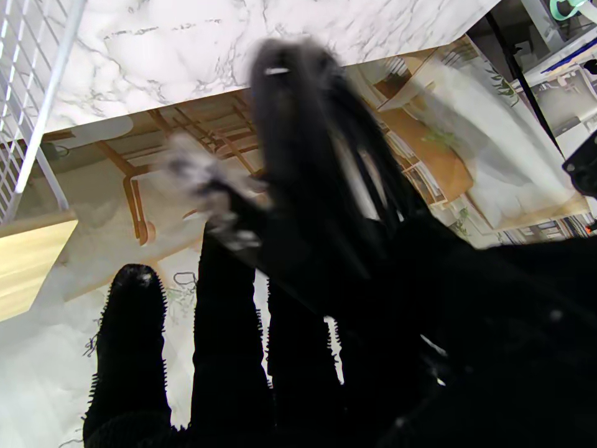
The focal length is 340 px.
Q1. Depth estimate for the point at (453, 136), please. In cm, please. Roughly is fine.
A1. 110

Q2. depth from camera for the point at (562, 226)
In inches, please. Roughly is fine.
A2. 45

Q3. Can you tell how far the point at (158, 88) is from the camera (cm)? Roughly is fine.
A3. 43

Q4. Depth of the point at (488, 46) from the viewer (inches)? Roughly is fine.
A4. 49

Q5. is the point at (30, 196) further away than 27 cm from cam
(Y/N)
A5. Y

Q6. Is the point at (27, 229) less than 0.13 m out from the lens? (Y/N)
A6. N

